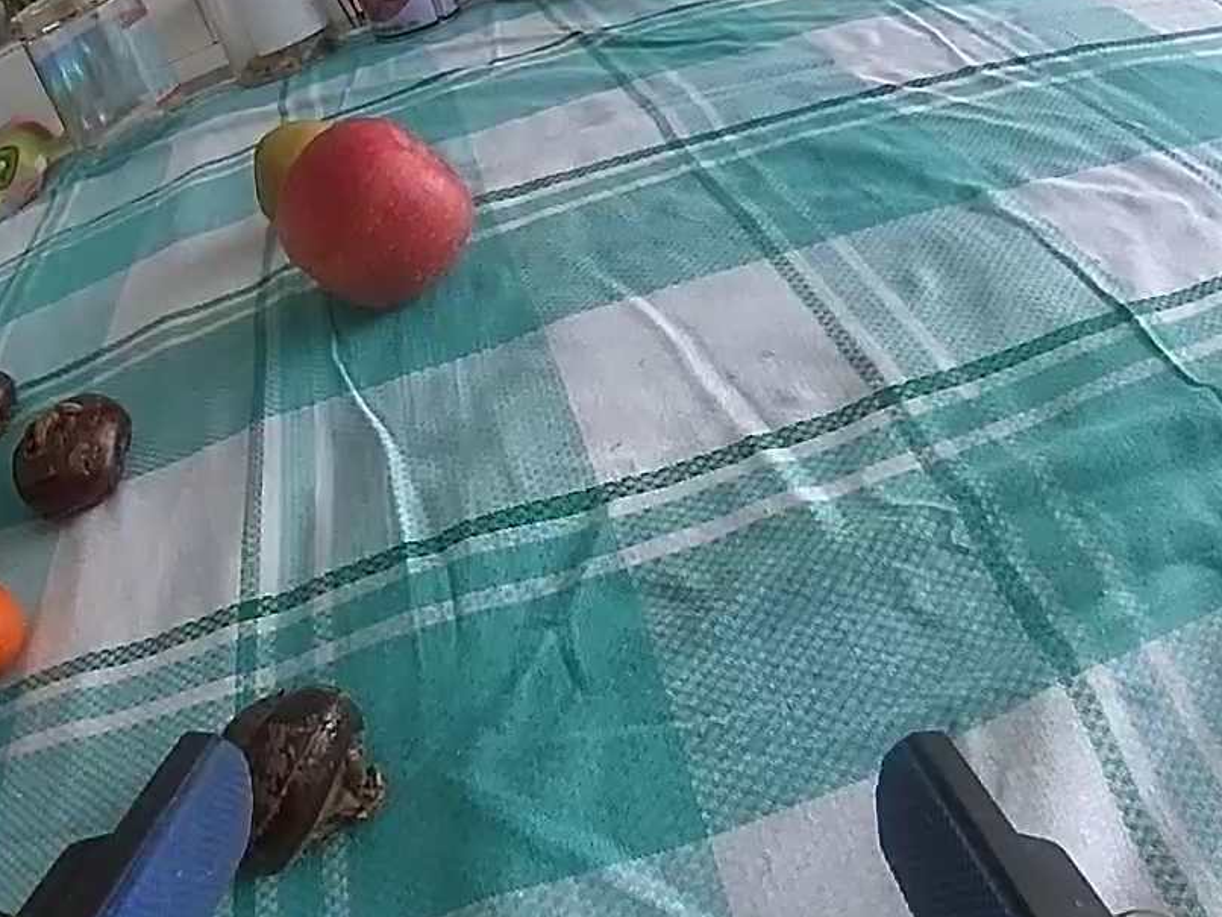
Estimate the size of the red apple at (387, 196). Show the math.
Actual span ≈ 5.8 cm
Edge pixels: (308, 276), (432, 152)
Span in pixels = √((432 - 308)² + (276 - 152)²) = 175 px
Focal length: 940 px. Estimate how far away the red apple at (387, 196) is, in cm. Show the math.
Depth = focal length × actual span / span in pixels = 940 × 5.8 / 175 = 31.2 cm
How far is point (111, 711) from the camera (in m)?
0.223
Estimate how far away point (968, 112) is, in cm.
33.1
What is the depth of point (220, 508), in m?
0.269
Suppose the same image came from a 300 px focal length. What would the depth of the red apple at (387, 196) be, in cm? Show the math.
Depth = focal length × actual span / span in pixels = 300 × 5.8 / 175 = 9.9 cm
